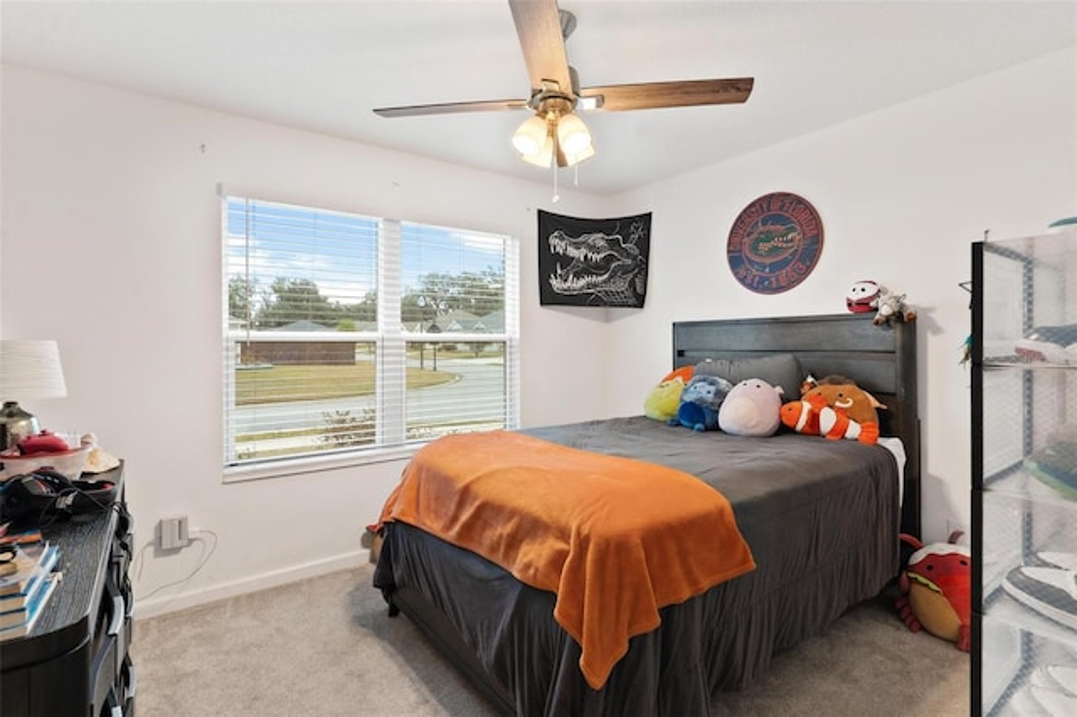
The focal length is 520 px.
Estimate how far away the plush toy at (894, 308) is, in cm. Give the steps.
Endpoints: (873, 316), (915, 316)
Actual span ≈ 21.0 cm
Apparent span = 915 − 873 = 42 px
Depth = focal length × actual span ÷ apparent span = 520 × 21.0 ÷ 42 = 260.0 cm
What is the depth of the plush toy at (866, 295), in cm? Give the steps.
Endpoints: (846, 296), (880, 296)
Actual span ≈ 18.3 cm
Apparent span = 880 − 846 = 34 px
Depth = focal length × actual span ÷ apparent span = 520 × 18.3 ÷ 34 = 279.9 cm
